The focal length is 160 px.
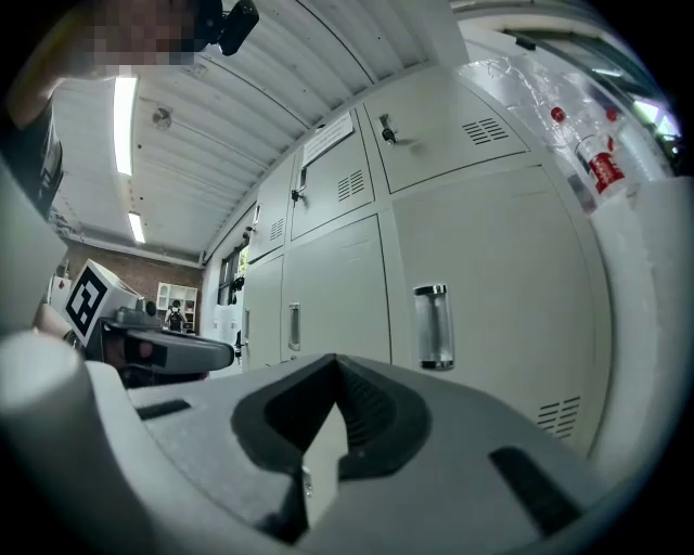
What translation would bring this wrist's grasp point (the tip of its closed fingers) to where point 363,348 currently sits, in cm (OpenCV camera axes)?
(5.0, 6.4, 14.8)

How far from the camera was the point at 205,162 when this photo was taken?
137.4 cm

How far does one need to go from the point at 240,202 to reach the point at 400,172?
2683 mm

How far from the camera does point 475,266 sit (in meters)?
0.175

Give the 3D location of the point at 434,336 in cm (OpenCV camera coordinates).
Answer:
(12.9, 7.9, 19.3)

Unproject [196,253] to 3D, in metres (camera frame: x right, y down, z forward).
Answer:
(-3.892, -0.670, 3.690)

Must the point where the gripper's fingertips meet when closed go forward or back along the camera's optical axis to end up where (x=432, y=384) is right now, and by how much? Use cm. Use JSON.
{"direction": "back", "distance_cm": 4.3}

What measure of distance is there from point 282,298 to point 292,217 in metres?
0.242

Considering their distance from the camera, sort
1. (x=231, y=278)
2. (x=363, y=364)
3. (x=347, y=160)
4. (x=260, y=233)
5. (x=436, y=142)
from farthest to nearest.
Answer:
(x=231, y=278), (x=260, y=233), (x=347, y=160), (x=436, y=142), (x=363, y=364)

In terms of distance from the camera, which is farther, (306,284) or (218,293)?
(218,293)

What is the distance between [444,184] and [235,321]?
1996mm

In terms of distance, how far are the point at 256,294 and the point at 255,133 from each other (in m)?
1.750

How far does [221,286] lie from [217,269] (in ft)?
1.555

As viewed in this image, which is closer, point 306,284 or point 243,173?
point 306,284

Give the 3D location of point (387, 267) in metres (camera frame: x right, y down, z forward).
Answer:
(0.080, -0.016, 0.255)

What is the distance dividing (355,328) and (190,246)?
4.898 m

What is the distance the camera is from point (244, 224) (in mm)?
2314

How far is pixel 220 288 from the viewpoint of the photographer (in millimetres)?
3345

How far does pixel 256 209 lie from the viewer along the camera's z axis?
0.675m

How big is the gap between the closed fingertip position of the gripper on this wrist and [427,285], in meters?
0.174

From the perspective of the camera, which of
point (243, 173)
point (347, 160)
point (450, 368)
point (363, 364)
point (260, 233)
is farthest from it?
point (243, 173)

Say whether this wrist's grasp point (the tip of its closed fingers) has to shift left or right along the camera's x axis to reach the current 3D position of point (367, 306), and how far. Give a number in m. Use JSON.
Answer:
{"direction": "right", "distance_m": 0.056}

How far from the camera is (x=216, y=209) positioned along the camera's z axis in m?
2.258

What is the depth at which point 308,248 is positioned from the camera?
0.389 metres

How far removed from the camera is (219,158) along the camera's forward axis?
4.586 ft

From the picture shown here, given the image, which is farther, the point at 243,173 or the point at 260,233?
the point at 243,173

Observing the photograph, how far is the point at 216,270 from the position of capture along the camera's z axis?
3.369 m
